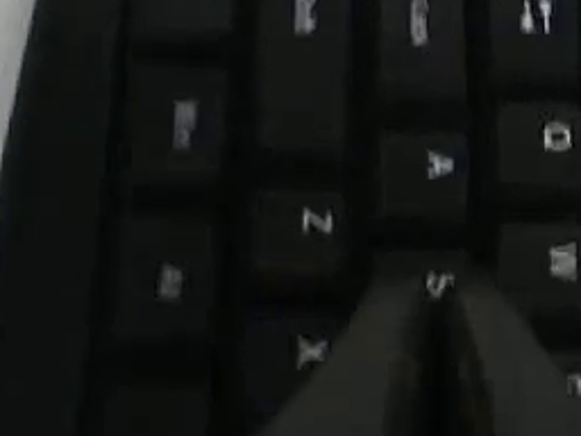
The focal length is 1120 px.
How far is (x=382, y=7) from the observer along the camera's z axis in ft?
0.589

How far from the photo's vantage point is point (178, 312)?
17.1 cm

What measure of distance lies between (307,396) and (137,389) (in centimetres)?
8.4

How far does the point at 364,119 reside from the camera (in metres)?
0.177

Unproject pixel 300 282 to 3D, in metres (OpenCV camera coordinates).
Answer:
(0.002, 0.010, 0.171)

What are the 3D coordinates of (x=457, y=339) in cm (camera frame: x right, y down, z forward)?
(1.5, 1.1, 9.9)

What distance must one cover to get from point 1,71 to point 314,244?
0.068 metres

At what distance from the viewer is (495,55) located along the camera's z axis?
0.580ft

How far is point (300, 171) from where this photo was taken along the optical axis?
0.577 ft

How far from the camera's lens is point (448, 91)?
0.176m

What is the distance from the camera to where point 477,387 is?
90 mm

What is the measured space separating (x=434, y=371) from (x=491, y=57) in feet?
0.286

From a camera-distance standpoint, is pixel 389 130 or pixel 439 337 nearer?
pixel 439 337

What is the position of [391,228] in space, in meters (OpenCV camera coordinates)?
(0.015, 0.002, 0.172)

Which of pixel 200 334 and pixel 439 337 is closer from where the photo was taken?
pixel 439 337

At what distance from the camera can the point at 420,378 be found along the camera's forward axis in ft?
0.312

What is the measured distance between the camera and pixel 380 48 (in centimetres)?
17.8

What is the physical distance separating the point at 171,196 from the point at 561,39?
6.7 centimetres

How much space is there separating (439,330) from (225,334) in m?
0.074

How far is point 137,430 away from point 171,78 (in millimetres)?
53
